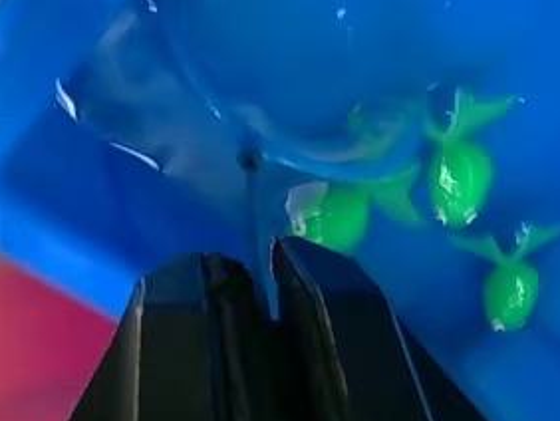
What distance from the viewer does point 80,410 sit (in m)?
0.067

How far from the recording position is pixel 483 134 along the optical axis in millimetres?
215

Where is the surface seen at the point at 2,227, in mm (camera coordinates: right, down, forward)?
(-42, 3, 115)

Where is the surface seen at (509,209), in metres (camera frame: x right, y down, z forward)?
(0.065, 0.000, 0.230)

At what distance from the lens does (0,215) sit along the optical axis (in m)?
0.113

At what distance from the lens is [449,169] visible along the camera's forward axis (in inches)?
8.25

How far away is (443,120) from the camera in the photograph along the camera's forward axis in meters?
0.207

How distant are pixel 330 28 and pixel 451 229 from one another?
2.75 inches

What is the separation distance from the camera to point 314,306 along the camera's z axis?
72mm

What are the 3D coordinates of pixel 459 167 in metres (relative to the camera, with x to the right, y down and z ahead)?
(0.046, -0.011, 0.210)

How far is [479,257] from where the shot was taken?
0.234 meters

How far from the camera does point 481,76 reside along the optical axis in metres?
0.208

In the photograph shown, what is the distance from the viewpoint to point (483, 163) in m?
0.214
